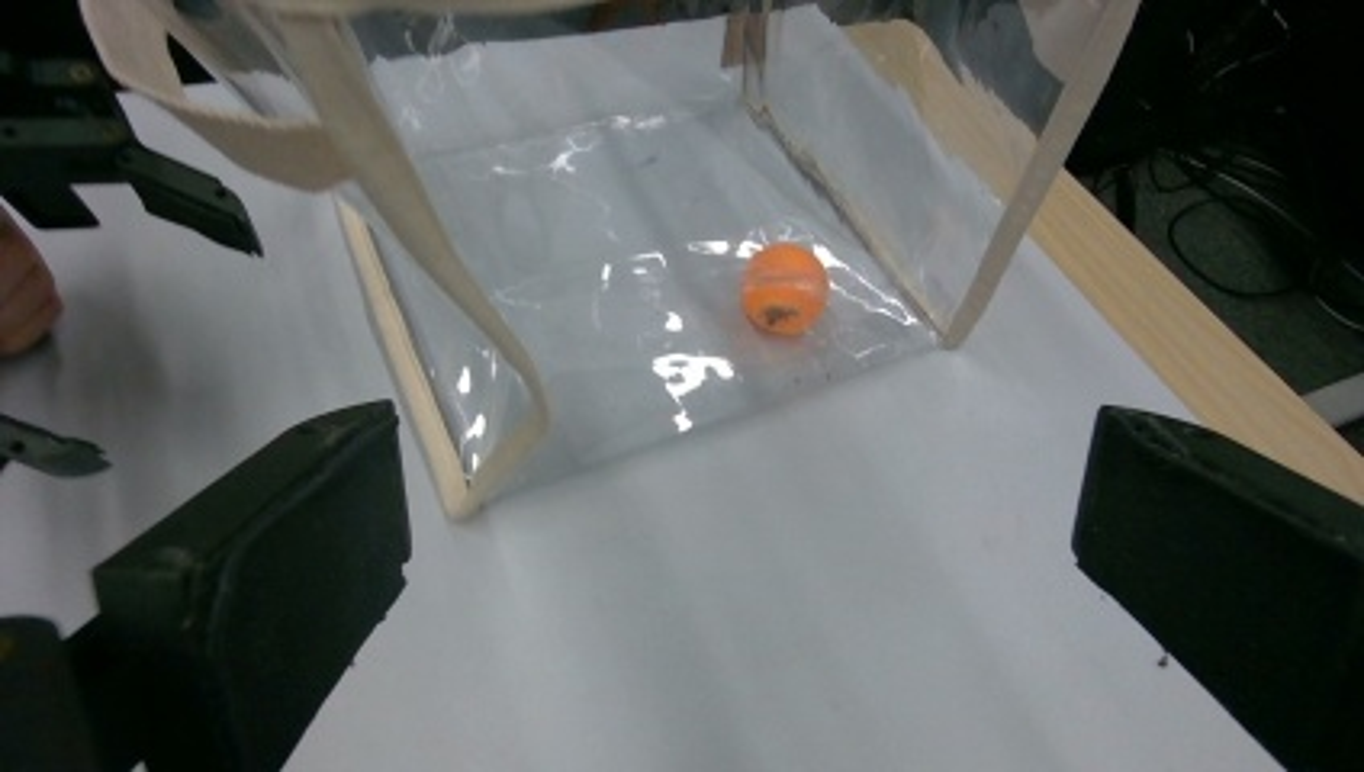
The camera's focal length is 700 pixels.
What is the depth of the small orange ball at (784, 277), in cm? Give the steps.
Actual span ≈ 4.2 cm
Edge pixels: (784, 242), (784, 332)
Apparent span = 332 − 242 = 90 px
Depth = focal length × actual span / apparent span = 700 × 4.2 / 90 = 32.7 cm
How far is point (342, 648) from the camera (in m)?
0.072
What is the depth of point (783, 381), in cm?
31.9
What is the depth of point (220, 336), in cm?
29.7
